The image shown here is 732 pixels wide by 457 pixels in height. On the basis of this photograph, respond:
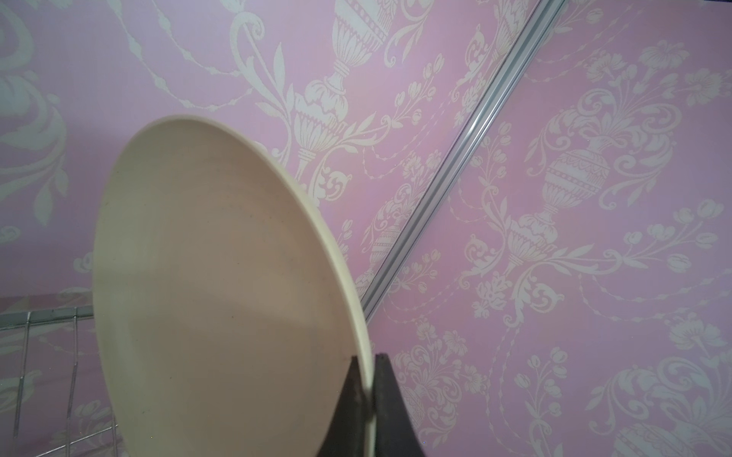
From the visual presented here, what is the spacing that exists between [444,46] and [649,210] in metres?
0.381

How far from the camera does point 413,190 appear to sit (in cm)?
53.1

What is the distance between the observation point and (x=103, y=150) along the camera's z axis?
0.205 meters

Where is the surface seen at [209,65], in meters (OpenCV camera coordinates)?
(-0.136, -0.126, 0.220)

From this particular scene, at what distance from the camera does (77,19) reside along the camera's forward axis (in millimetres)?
166

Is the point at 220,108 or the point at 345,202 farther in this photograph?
the point at 345,202

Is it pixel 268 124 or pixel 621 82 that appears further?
pixel 621 82

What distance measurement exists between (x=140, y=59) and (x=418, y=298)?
1.843 feet

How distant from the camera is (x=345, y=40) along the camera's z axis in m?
0.282

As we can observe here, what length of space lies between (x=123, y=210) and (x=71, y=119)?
0.115m

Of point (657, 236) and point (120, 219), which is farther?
point (657, 236)

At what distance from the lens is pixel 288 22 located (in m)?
0.240

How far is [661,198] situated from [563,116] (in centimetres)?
18.3

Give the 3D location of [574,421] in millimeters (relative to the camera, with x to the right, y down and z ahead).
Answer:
(331, 299, 412)

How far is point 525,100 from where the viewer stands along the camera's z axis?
19.28 inches

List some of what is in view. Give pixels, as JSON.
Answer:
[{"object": "plain cream plate", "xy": [222, 277]}]

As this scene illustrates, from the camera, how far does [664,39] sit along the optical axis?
0.386 metres

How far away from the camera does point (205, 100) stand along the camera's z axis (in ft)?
0.758
